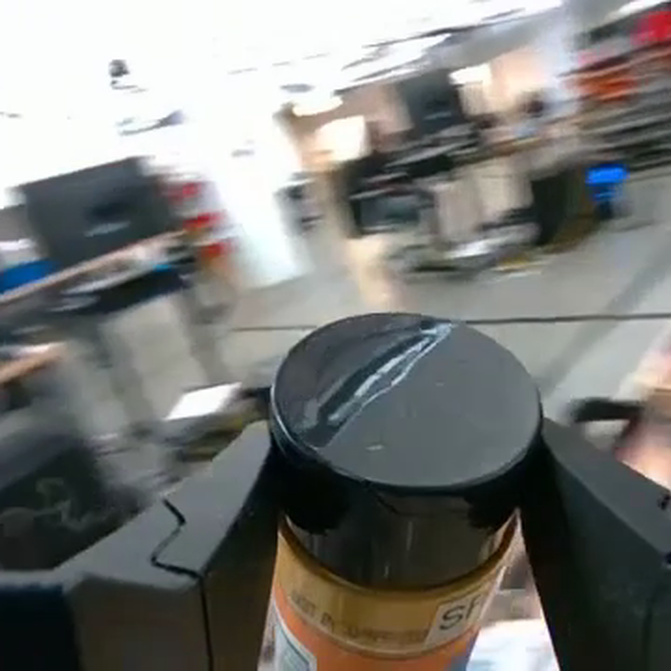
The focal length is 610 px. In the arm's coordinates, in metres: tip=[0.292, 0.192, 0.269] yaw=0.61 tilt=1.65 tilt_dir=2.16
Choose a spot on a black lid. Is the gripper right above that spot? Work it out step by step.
Black lid: pixel (386, 558)
Going straight down, the gripper lands at: (392, 446)
Gap right in the image ~ -0.005 m
Gap up in the image ~ -0.023 m
Image right, in the arm's axes = (cos(yaw), sin(yaw)) = (cos(0.61), sin(0.61)) = (0.820, 0.573)
Image up, in the arm's axes = (-sin(yaw), cos(yaw)) = (-0.573, 0.820)
Move = gap right * image right + gap up * image up = -0.005 * (0.820, 0.573) + (-0.023) * (-0.573, 0.820) = (0.009, -0.022) m
Goal = tip + move = (0.292, 0.192) + (0.009, -0.022) = (0.301, 0.170) m
Length of the move = sqrt(0.009**2 + (-0.022)**2) = 0.024 m
Lined up (within 0.02 m)? 0.024 >= 0.02, so no
